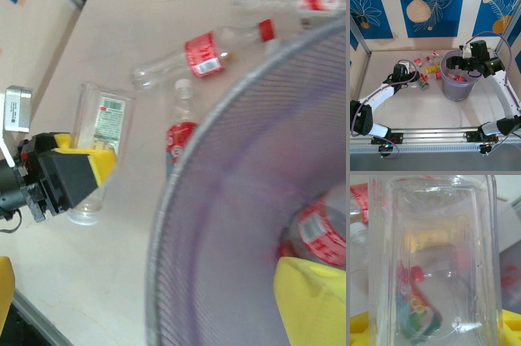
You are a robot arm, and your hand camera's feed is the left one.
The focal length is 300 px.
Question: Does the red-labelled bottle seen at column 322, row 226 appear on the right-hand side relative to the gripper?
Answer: Yes

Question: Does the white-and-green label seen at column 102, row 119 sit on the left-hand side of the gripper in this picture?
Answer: Yes

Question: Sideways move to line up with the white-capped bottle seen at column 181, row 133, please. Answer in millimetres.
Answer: Right: 57 millimetres

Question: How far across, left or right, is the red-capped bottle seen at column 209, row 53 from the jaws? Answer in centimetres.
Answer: Right: 10.2 centimetres

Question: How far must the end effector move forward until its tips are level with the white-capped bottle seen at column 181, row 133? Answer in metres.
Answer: About 0.343 metres

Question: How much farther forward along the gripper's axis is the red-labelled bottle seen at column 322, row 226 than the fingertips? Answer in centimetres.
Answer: About 13.4 centimetres

